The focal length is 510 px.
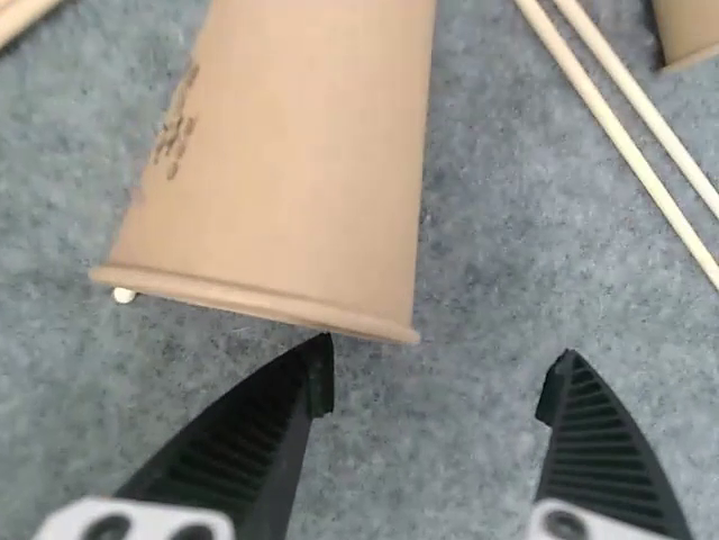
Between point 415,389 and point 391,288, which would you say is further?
point 415,389

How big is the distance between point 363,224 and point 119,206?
88 millimetres

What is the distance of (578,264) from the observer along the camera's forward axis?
0.204 m

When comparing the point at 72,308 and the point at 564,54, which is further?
the point at 564,54

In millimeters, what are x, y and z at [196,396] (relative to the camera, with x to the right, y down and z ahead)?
(-54, 39, 156)

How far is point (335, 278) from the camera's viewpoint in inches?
3.42

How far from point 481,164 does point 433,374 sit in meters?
0.078

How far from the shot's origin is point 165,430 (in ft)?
0.504

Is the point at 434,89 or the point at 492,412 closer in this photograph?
the point at 434,89

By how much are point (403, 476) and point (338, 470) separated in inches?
1.01

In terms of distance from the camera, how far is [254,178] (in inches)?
3.44

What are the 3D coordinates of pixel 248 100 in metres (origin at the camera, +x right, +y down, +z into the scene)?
(-0.022, -0.031, 0.092)

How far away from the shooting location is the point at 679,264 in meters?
0.224

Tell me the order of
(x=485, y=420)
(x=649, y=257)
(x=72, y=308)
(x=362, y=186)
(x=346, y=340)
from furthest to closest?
(x=649, y=257), (x=485, y=420), (x=346, y=340), (x=72, y=308), (x=362, y=186)

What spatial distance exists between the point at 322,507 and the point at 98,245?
111 mm

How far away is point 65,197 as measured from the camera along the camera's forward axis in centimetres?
13.9

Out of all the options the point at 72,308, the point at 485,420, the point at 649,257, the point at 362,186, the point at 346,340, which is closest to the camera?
the point at 362,186

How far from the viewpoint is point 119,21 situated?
0.140 meters

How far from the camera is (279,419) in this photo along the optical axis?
0.102 metres

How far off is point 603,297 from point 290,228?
168mm

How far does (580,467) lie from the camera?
88 millimetres

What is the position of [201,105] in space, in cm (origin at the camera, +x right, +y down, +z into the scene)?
(-3.2, -3.1, 9.7)

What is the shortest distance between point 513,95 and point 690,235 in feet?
0.344
